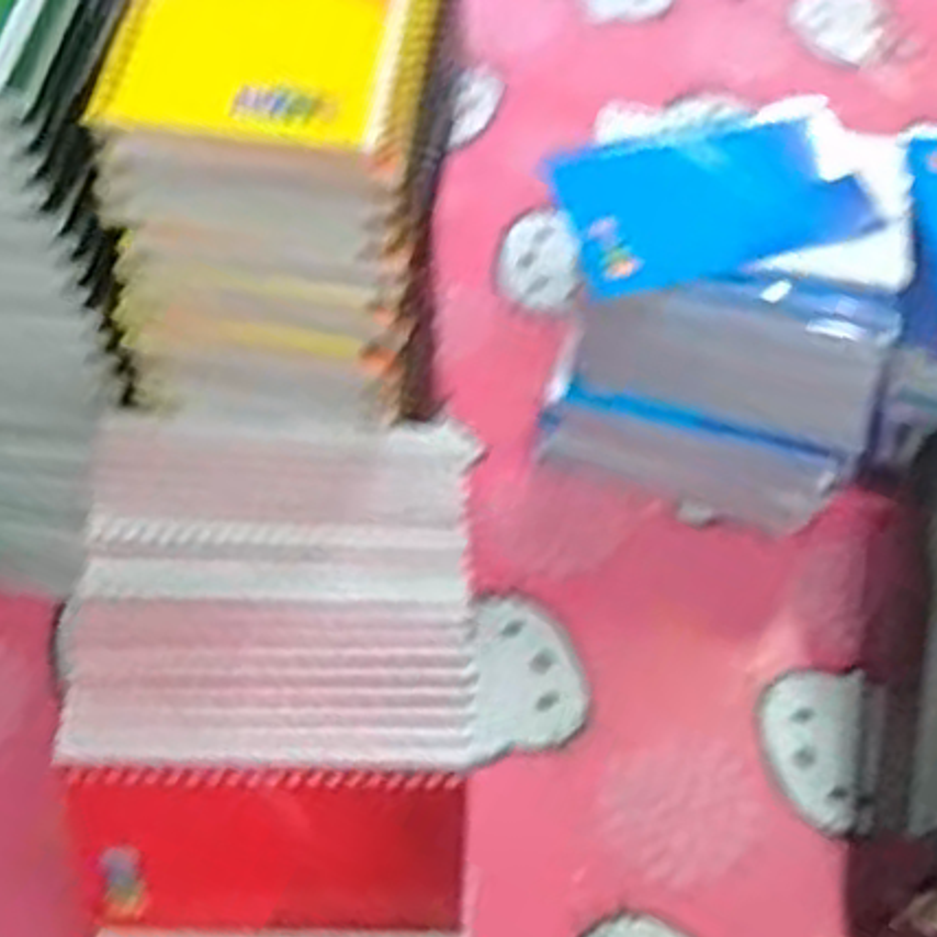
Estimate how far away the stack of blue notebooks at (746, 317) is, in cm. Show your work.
Edge pixels: (779, 102), (777, 534)
Real span ≈ 20.1 cm
Span in pixels = √((779 - 777)² + (534 - 102)²) = 432 px
Focal length ≈ 1370 px
Distance = focal length · real span / span in pixels = 1370 · 20.1 / 432 = 63.7 cm
